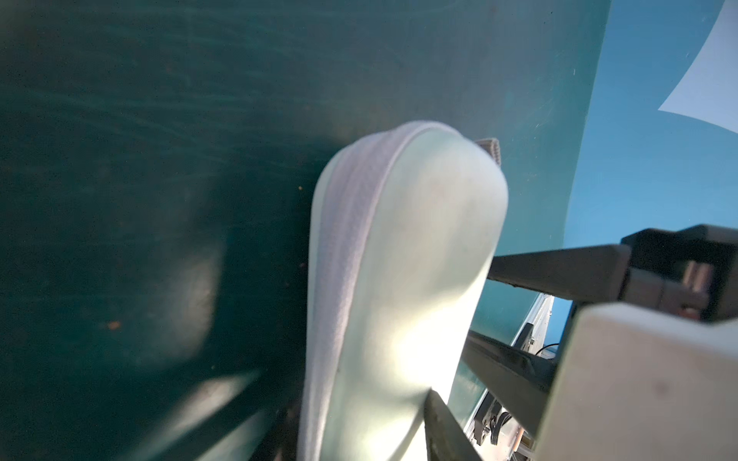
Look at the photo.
The distance from the camera to the point at (x=80, y=181) is 1.9 inches.
The estimated distance from the point at (x=254, y=186) to the point at (x=587, y=116) is 20.9 inches.
From the lens, the point at (x=459, y=56) is about 4.8 inches away.
The estimated depth of the point at (x=474, y=100) from the camera is 5.5 inches.
The point at (x=661, y=218) is at a depth of 16.8 inches.
Judging by eye, the point at (x=587, y=116) is 15.8 inches from the camera.
Comparing the point at (x=444, y=78) and the point at (x=254, y=186), the smaller distance from the camera belongs to the point at (x=254, y=186).
The actual distance between the point at (x=80, y=181) and the point at (x=661, y=218) is close to 26.2 inches.
